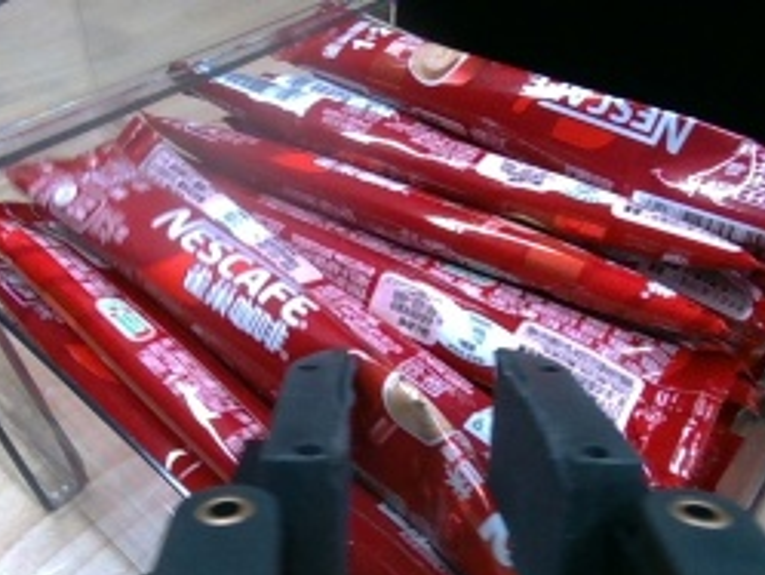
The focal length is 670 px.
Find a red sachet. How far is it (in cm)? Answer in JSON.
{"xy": [431, 222], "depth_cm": 13.8}
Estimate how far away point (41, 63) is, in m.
0.31
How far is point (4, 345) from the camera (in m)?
0.14
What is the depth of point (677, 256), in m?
0.13
